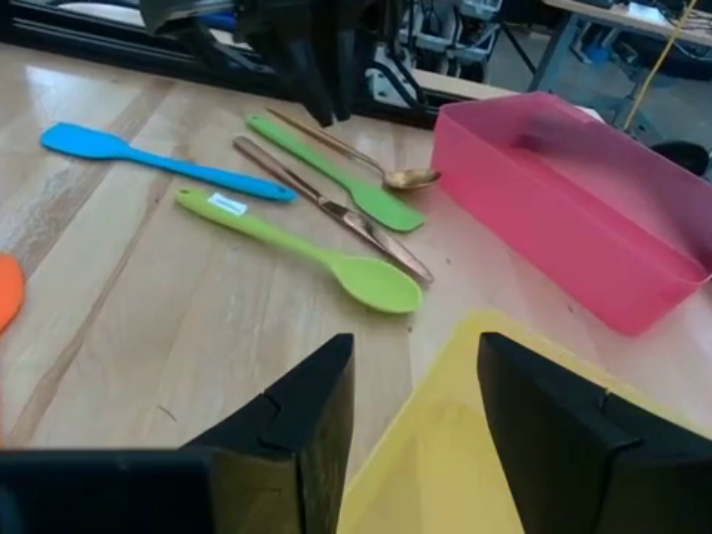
What's the range from the camera to pixel x=66, y=70? Report lengths in centimeters. Just the number. 48.5
What's nearer the camera in this picture, pixel x=140, y=34 or pixel x=27, y=444? pixel x=27, y=444
Find the depth of pixel x=307, y=419. Report lengths in centimeters. Just the number. 6.5
